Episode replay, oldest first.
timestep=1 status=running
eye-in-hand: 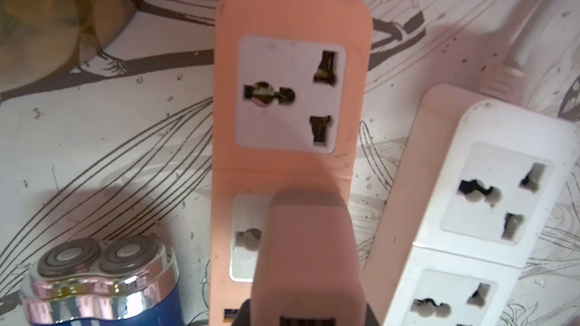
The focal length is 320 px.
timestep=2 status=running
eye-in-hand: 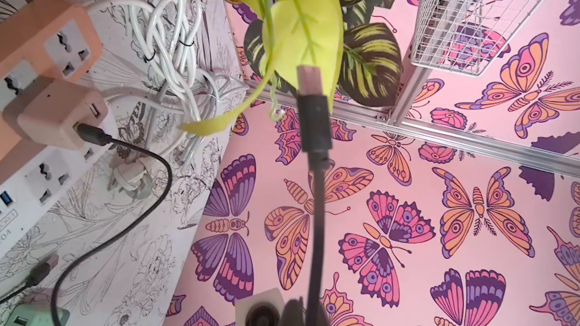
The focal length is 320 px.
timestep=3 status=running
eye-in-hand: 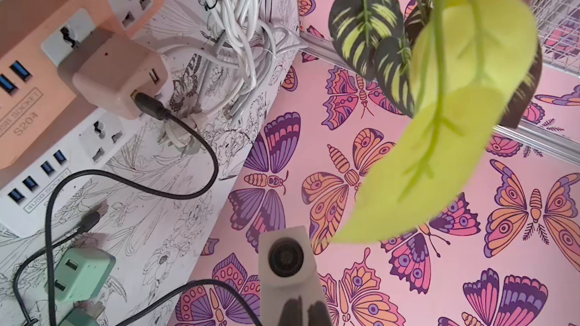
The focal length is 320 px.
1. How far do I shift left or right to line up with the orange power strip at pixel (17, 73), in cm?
left: 15.7 cm
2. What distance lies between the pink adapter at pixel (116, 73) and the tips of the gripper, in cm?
16.9 cm
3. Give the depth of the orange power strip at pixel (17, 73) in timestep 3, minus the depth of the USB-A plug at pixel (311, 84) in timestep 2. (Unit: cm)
9.0 cm
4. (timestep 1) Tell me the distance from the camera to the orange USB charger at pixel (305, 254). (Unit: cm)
7.7 cm
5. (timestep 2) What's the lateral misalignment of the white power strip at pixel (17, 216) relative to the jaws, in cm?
left: 21.8 cm
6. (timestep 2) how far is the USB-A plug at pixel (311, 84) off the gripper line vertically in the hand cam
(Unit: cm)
up: 6.3 cm
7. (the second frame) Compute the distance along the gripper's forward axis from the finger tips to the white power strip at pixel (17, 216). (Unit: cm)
12.7 cm
